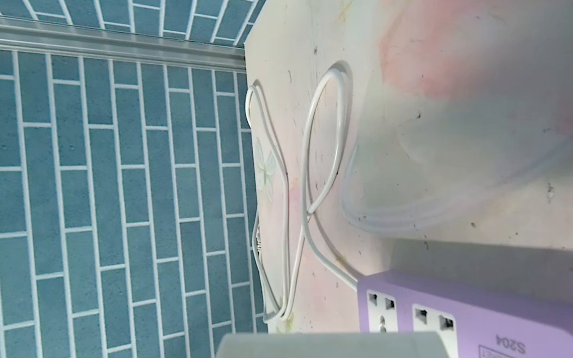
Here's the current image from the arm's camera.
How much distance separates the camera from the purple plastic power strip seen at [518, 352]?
13.2 centimetres
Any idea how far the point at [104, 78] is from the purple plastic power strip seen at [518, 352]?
66.8 centimetres
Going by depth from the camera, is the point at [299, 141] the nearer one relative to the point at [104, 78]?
Yes
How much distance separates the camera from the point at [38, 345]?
54.6 centimetres
